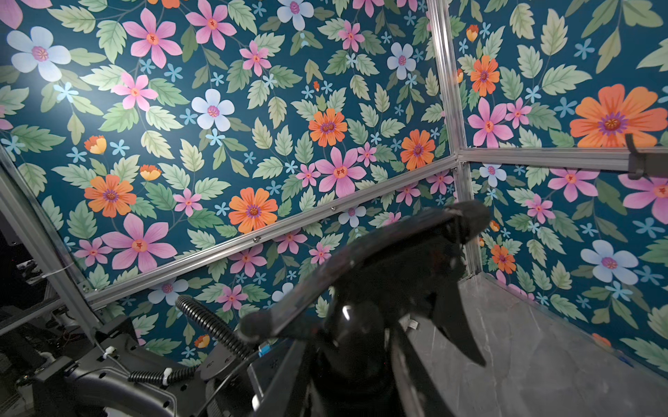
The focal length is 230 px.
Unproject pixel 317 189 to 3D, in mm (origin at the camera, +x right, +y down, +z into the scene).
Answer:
(-74, -35, 642)

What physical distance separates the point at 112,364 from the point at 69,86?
505 mm

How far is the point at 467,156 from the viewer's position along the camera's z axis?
2.289ft

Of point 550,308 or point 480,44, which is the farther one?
point 550,308

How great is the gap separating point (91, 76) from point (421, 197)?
83.0 centimetres

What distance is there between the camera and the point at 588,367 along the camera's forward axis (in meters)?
0.480

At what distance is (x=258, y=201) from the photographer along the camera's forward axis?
0.603m

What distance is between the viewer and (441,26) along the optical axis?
2.108 ft

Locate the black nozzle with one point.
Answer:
(389, 274)

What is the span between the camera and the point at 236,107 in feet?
1.820

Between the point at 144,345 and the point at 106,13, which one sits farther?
the point at 144,345

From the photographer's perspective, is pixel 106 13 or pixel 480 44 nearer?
pixel 106 13

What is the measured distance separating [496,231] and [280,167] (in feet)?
2.154

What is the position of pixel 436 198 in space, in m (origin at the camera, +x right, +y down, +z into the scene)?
(0.299, -0.015, 0.763)

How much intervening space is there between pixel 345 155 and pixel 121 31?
52.5 centimetres

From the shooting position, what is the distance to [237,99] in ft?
1.815

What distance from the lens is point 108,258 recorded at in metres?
0.530

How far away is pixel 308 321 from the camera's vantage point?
73 mm
